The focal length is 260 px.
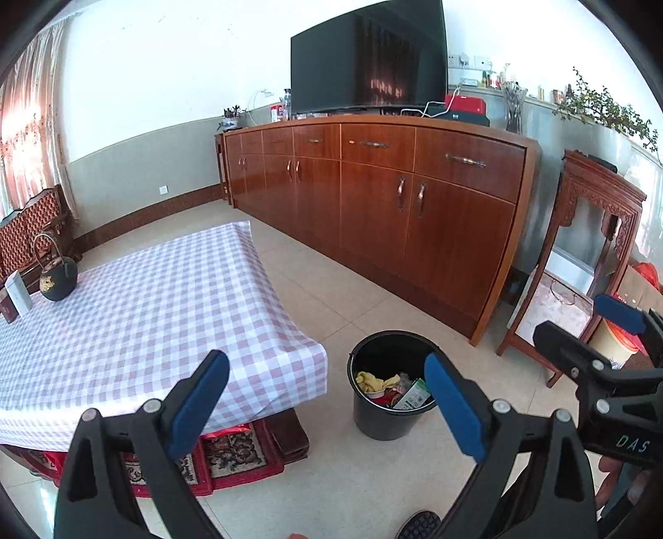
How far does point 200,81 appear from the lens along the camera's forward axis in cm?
184.5

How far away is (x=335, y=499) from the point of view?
0.46 m

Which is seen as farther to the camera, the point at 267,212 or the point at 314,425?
the point at 267,212

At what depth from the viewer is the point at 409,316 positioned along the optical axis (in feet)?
3.36

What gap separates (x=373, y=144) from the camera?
2.872 feet

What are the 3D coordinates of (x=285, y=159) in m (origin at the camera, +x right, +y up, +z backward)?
(-0.223, 0.735, -1.365)

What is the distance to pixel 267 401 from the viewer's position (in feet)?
1.09

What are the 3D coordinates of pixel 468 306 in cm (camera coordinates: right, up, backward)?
(54.4, -8.8, -83.7)

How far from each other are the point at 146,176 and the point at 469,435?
2.96m

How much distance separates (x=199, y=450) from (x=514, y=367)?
1.08 metres

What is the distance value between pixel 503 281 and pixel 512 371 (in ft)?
1.21

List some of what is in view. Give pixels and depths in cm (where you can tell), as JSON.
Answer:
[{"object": "red patterned rug", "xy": [232, 452], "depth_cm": 48.5}, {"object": "table", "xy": [137, 315], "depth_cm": 37.2}, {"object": "white box", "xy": [19, 292]}, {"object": "dark teapot", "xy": [58, 280]}]

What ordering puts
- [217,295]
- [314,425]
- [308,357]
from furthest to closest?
1. [314,425]
2. [217,295]
3. [308,357]

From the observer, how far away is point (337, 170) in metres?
1.09

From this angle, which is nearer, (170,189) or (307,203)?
(307,203)

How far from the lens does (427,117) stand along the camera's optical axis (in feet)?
2.34

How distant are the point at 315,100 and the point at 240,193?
1095 mm

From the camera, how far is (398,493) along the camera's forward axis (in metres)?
0.46
